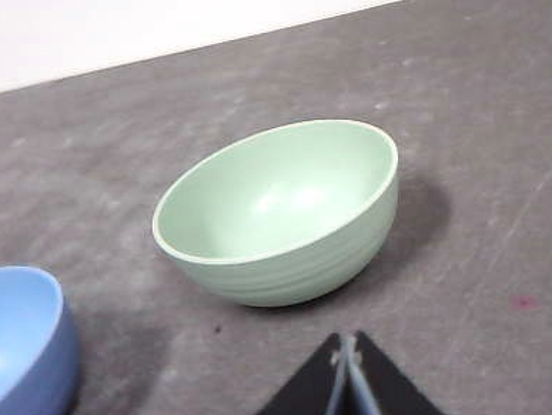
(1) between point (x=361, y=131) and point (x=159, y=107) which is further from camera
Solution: Point (x=159, y=107)
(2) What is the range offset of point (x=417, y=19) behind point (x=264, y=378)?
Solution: 0.361 meters
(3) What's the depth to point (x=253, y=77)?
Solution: 0.678 meters
